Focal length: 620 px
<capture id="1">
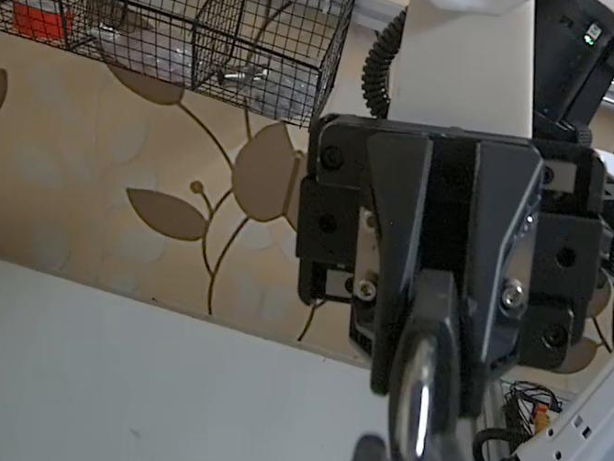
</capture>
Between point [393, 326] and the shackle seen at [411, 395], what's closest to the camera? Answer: The shackle seen at [411, 395]
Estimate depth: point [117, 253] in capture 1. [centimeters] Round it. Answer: 90 centimetres
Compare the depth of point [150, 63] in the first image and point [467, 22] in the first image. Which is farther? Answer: Point [150, 63] in the first image
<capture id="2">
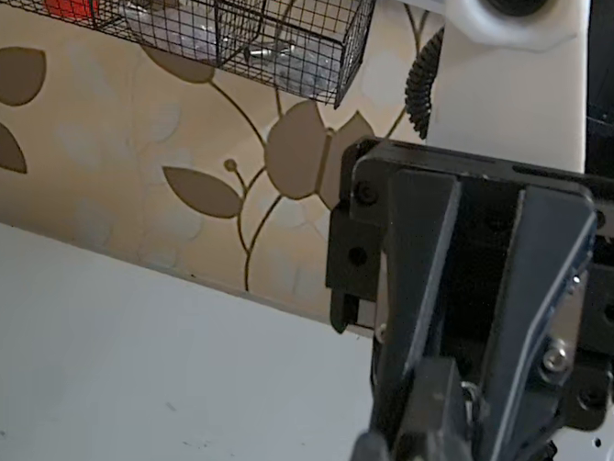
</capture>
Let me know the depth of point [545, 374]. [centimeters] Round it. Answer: 17 centimetres
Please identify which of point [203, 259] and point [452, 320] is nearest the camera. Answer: Point [452, 320]
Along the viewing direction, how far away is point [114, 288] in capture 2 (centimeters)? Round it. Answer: 80 centimetres
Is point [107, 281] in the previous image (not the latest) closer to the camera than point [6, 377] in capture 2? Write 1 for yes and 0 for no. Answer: 0
